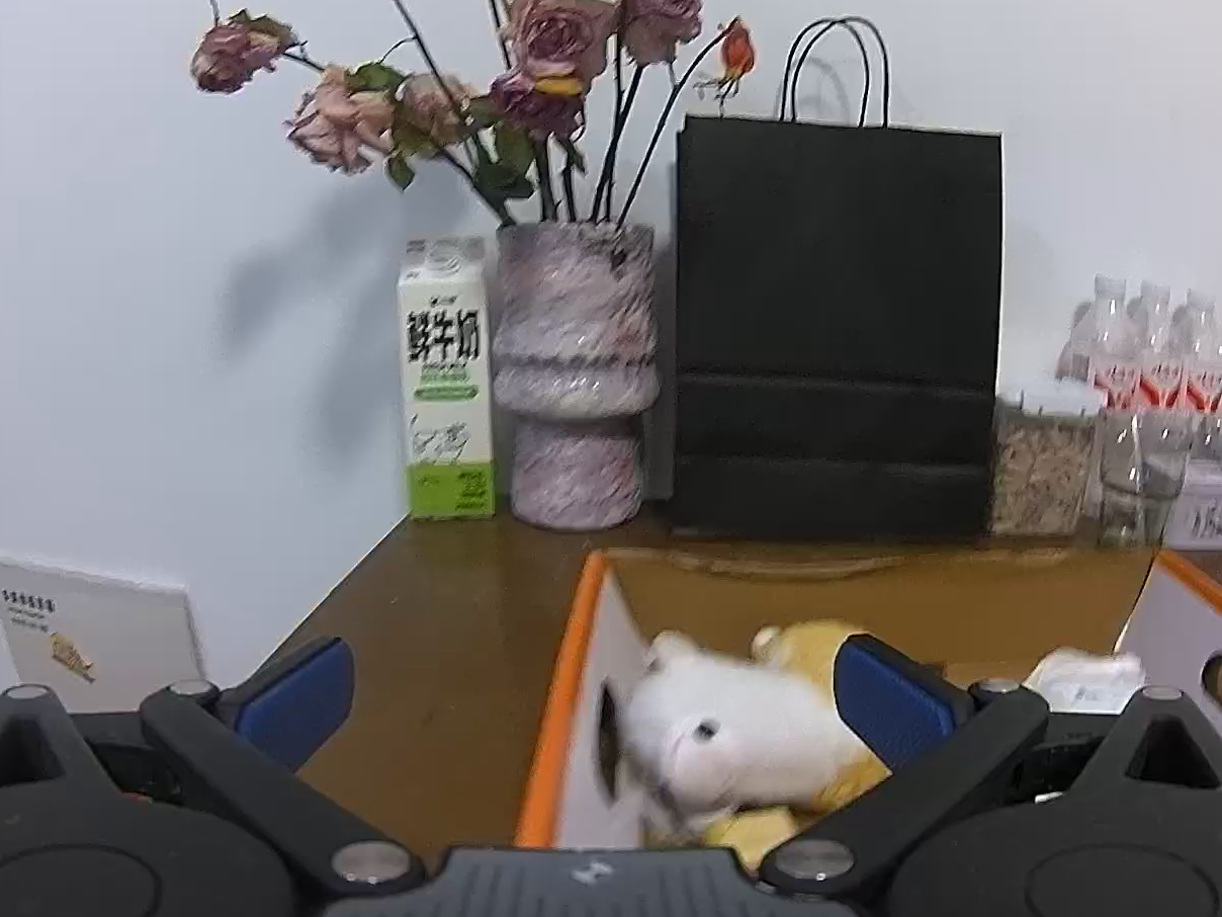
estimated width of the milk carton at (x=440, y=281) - 7.1 cm
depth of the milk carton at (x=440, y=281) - 59.0 cm
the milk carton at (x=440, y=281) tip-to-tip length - 23.4 cm
